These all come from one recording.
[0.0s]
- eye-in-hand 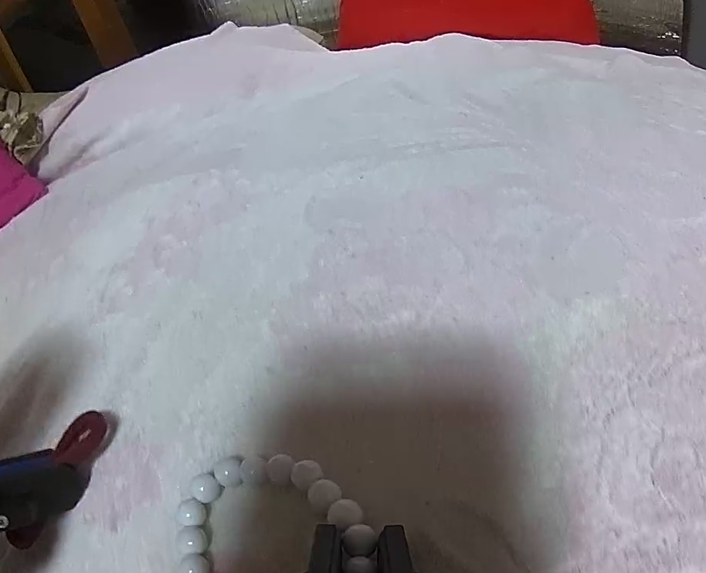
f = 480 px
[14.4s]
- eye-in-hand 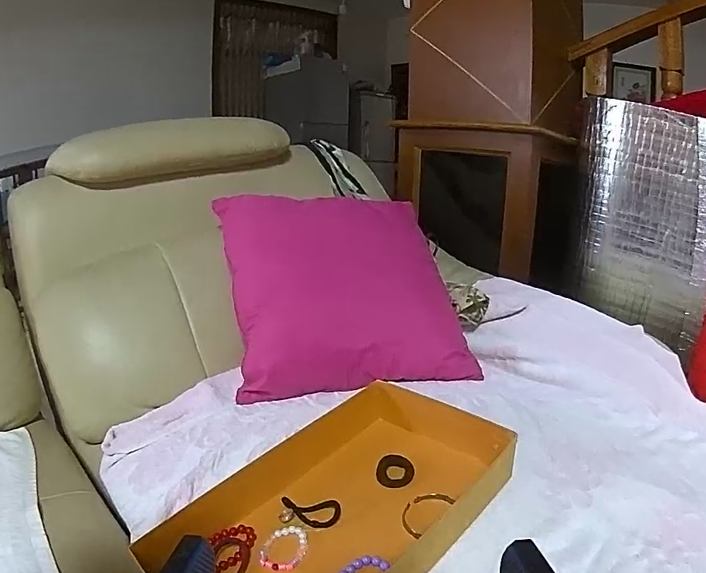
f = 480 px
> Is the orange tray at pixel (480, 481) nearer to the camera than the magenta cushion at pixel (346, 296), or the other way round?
That's the orange tray.
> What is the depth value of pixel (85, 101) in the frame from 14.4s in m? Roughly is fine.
Roughly 3.54 m from the viewpoint.
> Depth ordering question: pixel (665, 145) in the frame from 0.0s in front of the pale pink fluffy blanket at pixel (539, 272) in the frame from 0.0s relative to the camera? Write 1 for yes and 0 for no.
0
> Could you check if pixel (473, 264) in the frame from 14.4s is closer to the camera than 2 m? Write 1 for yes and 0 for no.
1
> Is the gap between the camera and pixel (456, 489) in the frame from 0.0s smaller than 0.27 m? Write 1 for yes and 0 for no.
1
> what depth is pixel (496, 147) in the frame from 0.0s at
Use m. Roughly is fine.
Around 0.27 m.
